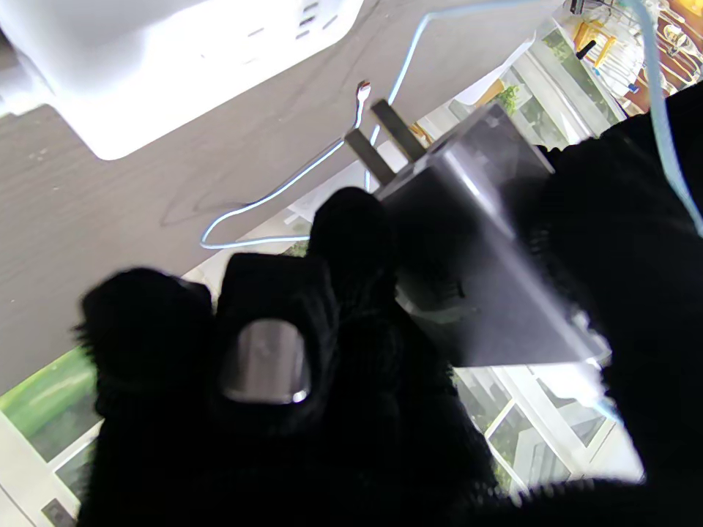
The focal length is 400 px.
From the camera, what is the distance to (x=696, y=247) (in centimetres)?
6.2

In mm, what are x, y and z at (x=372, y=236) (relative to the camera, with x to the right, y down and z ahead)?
(4, -5, 83)

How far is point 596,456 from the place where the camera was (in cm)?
77.7

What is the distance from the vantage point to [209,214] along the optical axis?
1.172 feet

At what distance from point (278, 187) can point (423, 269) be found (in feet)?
1.234

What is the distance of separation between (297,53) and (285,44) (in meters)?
0.014

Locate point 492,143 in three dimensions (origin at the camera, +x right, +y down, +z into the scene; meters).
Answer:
(0.029, -0.025, 0.086)

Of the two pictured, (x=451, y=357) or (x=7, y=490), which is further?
(x=7, y=490)

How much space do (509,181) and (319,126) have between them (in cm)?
31.3

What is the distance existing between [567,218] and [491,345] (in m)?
0.037

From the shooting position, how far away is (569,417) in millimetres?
766

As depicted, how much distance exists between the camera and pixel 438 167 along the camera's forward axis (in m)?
0.085

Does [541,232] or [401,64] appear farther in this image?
[401,64]

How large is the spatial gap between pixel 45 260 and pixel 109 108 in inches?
6.40

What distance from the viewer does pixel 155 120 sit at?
0.413ft

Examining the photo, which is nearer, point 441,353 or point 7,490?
point 441,353

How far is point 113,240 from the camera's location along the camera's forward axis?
0.261 meters

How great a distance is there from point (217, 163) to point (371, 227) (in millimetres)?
229

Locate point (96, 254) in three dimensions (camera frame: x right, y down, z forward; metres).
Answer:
(-0.176, -0.006, 0.260)

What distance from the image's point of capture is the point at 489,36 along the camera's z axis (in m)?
0.568

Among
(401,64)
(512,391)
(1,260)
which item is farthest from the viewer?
(512,391)

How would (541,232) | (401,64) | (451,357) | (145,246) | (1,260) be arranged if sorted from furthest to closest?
(401,64)
(145,246)
(1,260)
(451,357)
(541,232)

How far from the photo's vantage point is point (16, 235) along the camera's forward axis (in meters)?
0.179
